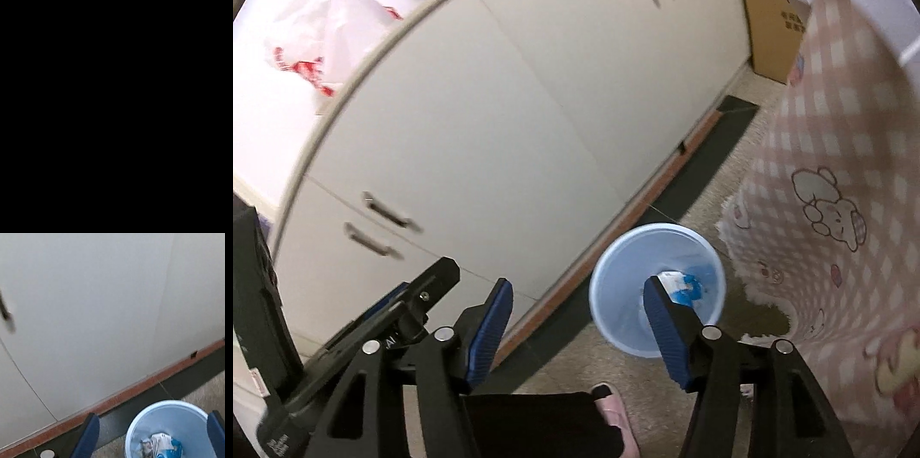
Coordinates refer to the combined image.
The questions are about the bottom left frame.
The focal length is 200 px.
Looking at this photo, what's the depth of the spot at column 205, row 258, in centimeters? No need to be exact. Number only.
43
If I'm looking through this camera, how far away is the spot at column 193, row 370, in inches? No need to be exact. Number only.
34
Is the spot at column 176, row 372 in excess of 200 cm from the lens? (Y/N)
N
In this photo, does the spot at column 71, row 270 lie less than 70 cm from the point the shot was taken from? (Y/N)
Y
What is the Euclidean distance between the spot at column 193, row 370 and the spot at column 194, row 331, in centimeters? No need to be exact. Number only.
25
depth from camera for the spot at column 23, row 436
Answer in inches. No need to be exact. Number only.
23
